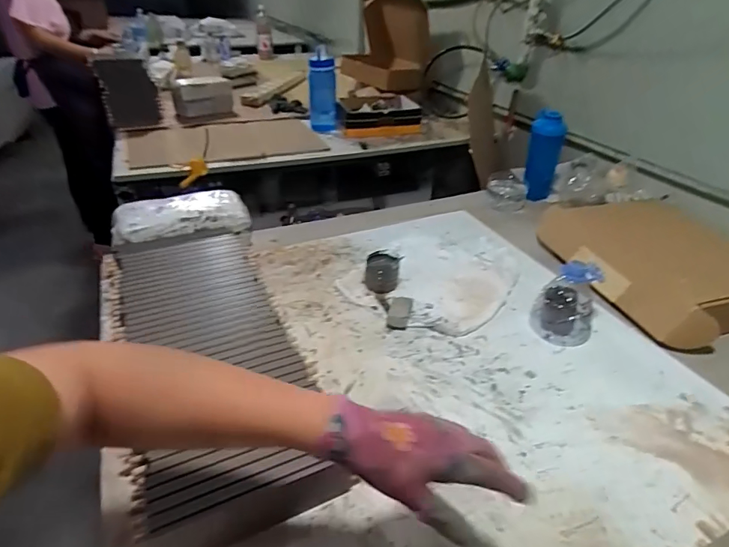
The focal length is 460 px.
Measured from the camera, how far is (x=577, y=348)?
2.539 ft

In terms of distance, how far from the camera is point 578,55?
1332mm

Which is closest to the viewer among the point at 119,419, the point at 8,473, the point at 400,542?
the point at 8,473

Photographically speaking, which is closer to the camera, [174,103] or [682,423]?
[682,423]

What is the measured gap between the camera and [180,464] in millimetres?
500

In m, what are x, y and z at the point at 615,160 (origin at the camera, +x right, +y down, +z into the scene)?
(0.744, -0.334, 1.337)

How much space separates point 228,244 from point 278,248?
5.80 inches

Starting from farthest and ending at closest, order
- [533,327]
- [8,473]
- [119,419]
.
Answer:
[533,327] → [119,419] → [8,473]

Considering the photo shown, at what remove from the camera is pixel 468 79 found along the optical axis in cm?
212.5

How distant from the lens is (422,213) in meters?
1.278

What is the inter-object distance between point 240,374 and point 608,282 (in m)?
0.755

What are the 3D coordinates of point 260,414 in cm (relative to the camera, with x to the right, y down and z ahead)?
(-7.9, 10.8, 35.7)

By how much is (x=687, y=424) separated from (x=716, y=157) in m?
1.036

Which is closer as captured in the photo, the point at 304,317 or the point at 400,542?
the point at 400,542

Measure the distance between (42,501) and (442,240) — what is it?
131.5 cm

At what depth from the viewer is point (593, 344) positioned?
0.787 meters

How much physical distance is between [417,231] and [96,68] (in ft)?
6.065

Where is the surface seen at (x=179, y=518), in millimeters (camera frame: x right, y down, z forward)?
(-180, 240, 459)

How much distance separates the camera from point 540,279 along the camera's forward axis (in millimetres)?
977

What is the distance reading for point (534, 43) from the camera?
151.4cm

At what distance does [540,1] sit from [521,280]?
0.983 m

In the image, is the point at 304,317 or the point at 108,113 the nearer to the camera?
the point at 304,317

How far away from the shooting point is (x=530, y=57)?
1576 mm
